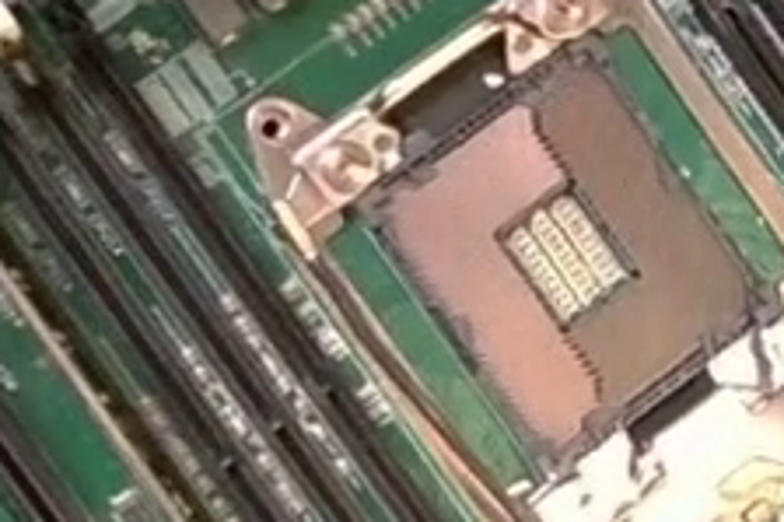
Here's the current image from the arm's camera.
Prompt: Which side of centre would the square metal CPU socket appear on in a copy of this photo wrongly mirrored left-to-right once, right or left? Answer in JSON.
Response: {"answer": "left"}

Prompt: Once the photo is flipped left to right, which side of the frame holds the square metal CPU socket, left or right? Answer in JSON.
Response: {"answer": "left"}

